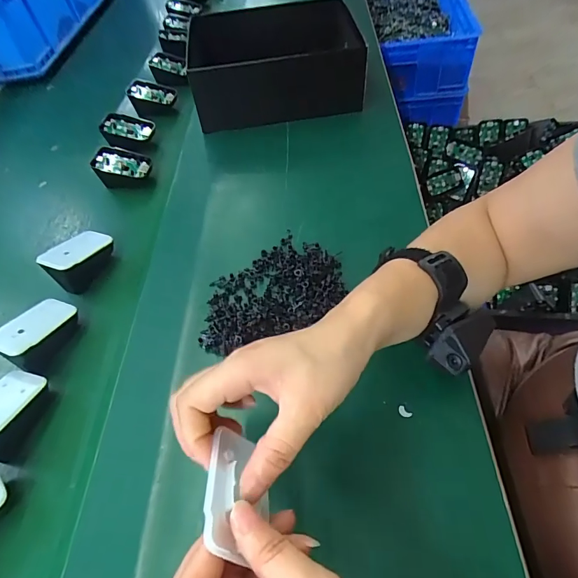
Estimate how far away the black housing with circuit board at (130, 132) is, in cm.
56.4
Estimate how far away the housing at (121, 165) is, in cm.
51.6
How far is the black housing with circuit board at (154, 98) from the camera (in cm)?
61.5
